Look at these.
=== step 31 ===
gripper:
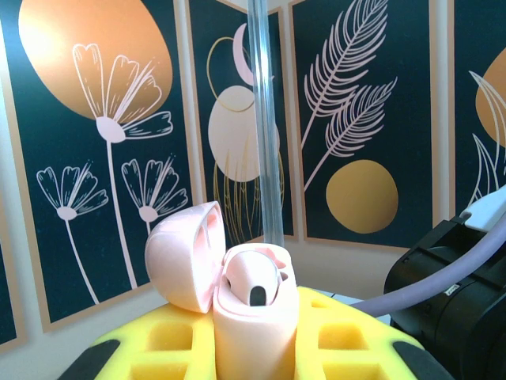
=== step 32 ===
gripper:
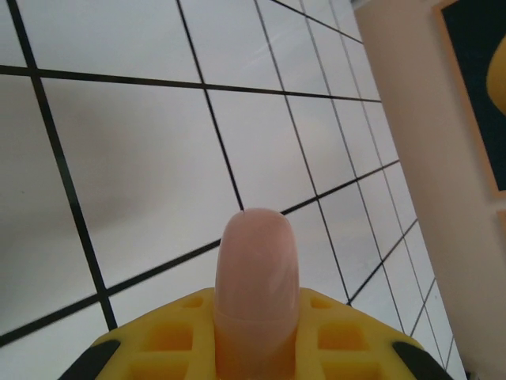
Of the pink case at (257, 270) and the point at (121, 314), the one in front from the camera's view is the pink case at (257, 270).
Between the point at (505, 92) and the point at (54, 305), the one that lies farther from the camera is the point at (505, 92).
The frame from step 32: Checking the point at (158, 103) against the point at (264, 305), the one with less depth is the point at (264, 305).
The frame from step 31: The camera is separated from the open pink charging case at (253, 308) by 0.066 meters.
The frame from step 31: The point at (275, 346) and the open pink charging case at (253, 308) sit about 0.009 meters from each other.
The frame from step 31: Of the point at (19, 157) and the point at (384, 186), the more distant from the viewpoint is the point at (384, 186).
